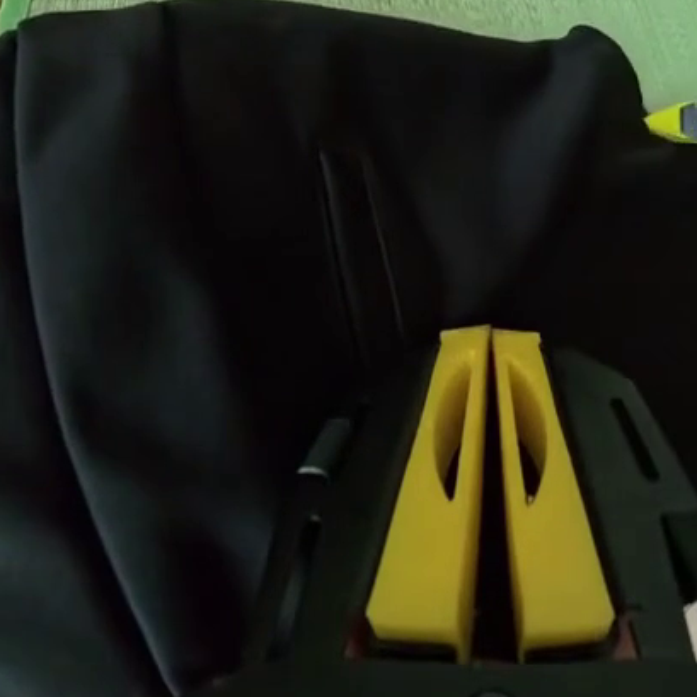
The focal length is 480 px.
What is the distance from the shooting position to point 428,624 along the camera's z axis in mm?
61

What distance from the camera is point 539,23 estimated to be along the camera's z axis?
0.26m

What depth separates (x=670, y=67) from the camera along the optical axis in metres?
0.33

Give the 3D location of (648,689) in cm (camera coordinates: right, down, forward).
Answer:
(3.2, 4.1, 4.0)

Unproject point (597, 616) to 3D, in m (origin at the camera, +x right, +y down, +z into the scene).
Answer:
(0.033, 0.038, 0.055)

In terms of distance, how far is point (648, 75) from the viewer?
0.31 metres

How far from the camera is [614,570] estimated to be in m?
0.06

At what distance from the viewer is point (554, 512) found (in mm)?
72

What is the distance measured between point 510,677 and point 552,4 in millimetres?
376

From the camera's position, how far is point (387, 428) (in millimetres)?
95

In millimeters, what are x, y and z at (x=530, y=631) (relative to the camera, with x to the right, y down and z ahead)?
(23, 40, 57)

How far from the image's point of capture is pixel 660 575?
56mm

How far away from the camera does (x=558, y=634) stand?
5.5cm
